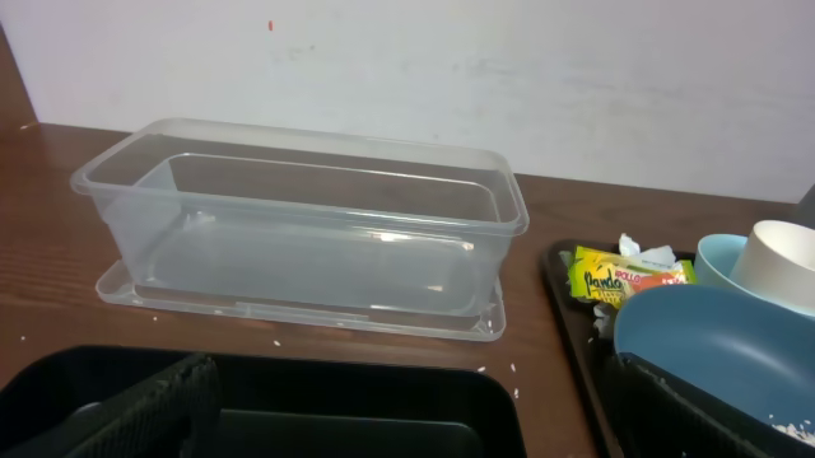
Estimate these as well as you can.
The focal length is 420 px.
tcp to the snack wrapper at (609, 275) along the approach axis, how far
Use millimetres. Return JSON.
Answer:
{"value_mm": 225}
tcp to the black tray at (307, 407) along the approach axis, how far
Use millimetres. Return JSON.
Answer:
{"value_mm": 110}
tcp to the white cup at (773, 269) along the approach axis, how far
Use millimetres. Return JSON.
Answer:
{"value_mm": 204}
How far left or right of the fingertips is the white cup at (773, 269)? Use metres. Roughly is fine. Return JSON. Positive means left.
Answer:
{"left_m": -0.28}
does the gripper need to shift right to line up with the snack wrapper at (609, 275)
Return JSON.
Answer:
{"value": true}
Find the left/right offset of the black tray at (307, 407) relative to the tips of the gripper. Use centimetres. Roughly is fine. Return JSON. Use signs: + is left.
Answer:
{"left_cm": 6}
